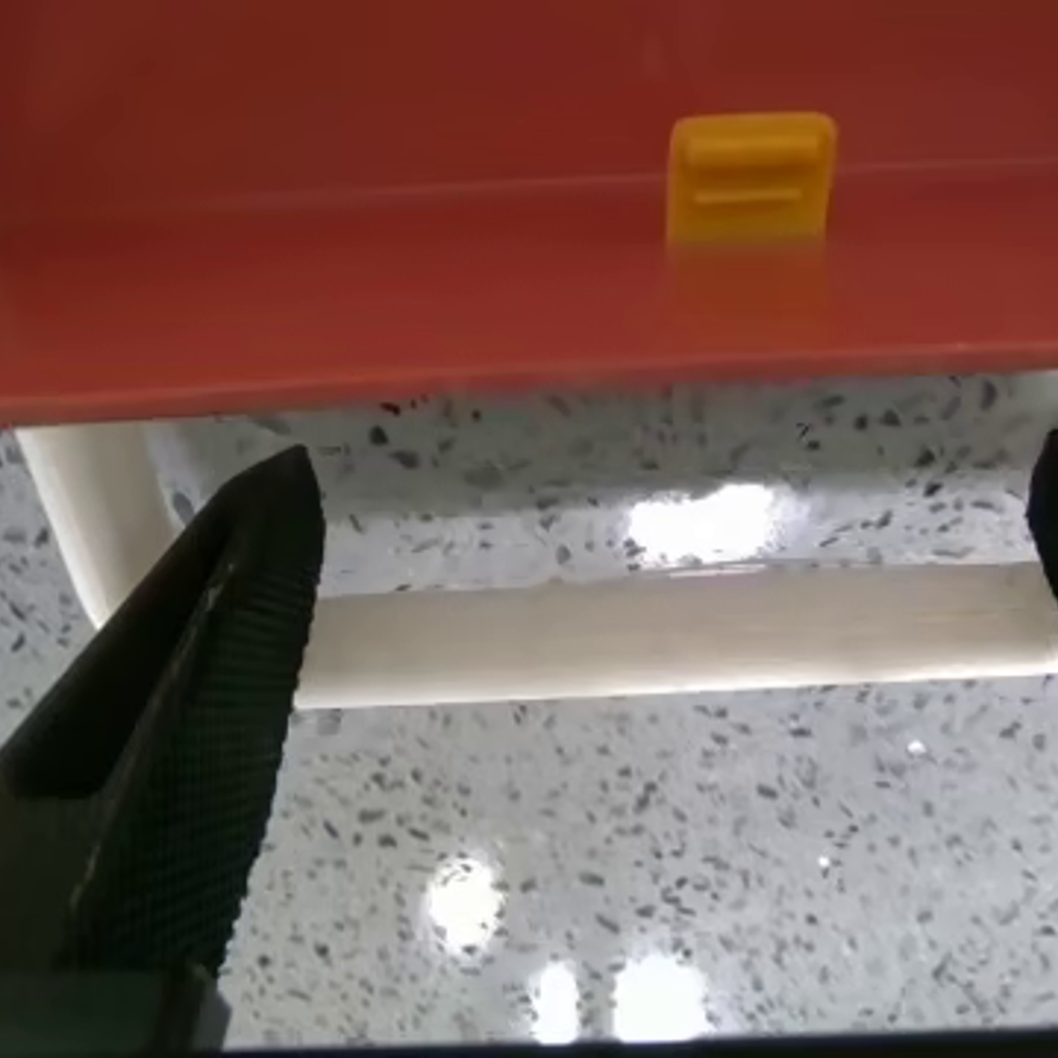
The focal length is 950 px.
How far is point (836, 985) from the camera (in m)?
0.198
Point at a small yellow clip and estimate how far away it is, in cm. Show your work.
Pixel: (750, 160)
Endpoints: (668, 177), (830, 177)
Size in pixels = 830 - 668 = 162 px
Actual size ≈ 1.6 cm
Depth = focal length · actual size / size in pixels = 950 · 1.6 / 162 = 9.4 cm
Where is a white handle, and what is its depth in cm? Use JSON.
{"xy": [750, 630], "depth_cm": 11.8}
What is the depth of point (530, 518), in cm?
14.4
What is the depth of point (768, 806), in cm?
17.4
